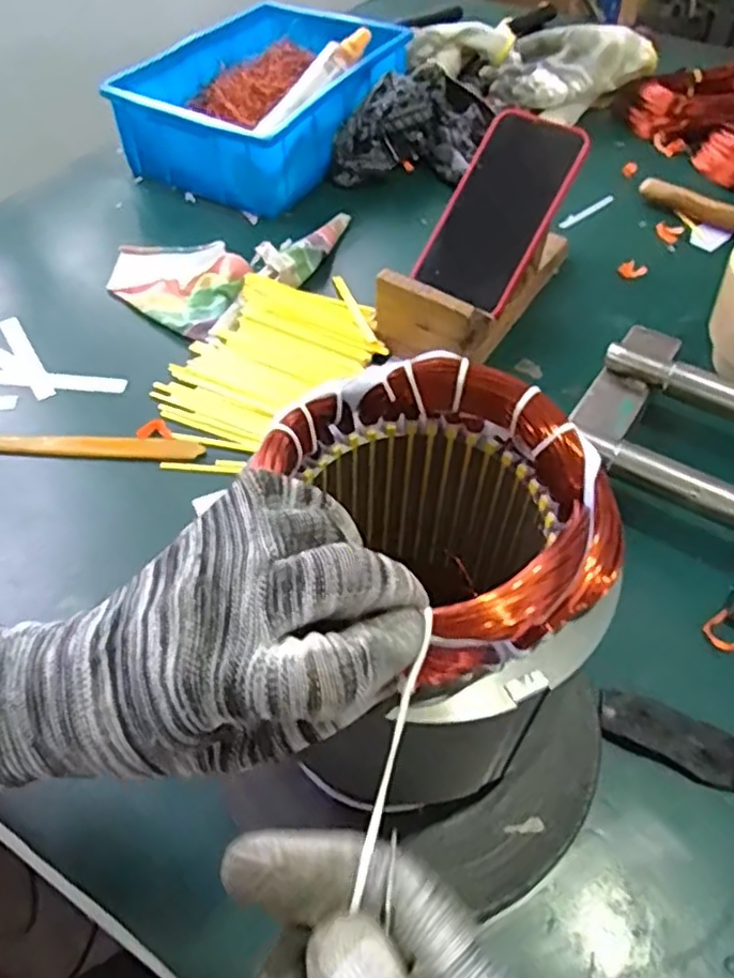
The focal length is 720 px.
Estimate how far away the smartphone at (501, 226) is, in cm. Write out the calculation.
Edges: (550, 121), (456, 300)
Real size across the view: about 15.9 cm
Size in pixels = sqrt((550 - 456)^2 + (300 - 121)^2) = 202 px
Depth = focal length * real size / size in pixels = 720 * 15.9 / 202 = 56.7 cm
